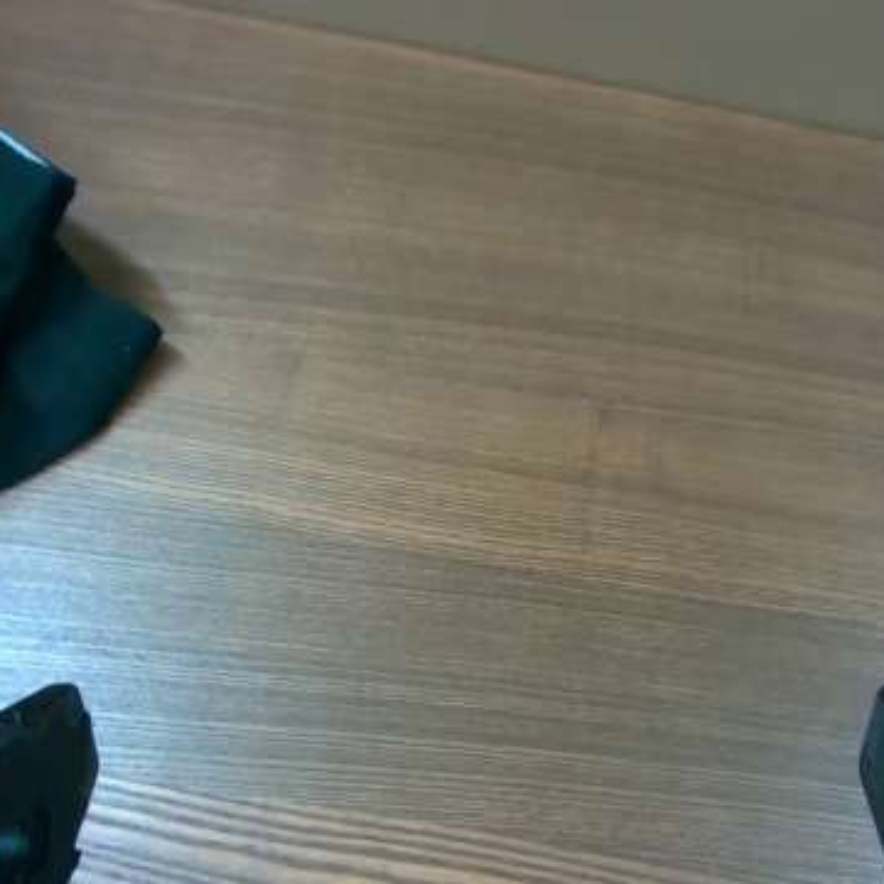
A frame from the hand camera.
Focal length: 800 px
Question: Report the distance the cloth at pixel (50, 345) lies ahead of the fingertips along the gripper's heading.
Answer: 29.2 centimetres

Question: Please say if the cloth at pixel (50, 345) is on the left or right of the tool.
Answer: left

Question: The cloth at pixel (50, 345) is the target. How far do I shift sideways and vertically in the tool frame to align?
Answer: 21.0 centimetres left / 5.3 centimetres down

